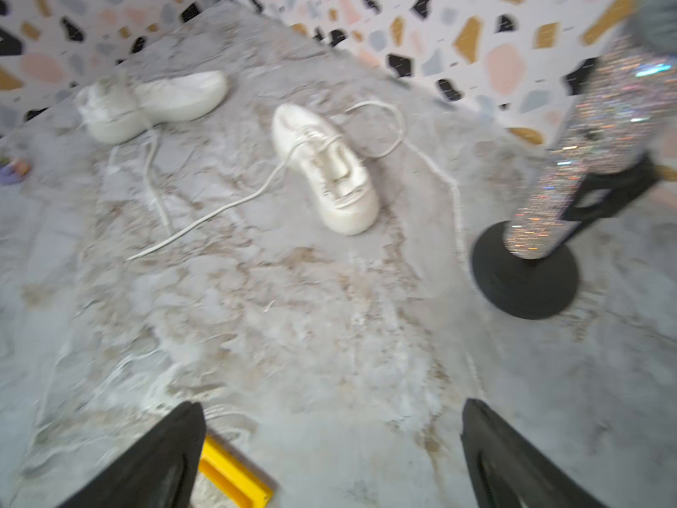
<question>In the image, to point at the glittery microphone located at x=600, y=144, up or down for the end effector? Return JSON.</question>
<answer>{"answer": "up"}</answer>
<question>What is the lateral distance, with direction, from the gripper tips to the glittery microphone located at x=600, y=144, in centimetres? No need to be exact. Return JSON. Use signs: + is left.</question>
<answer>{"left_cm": -14}</answer>
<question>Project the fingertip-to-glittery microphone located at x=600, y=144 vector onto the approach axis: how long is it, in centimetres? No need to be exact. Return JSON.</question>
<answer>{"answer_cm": 10}</answer>
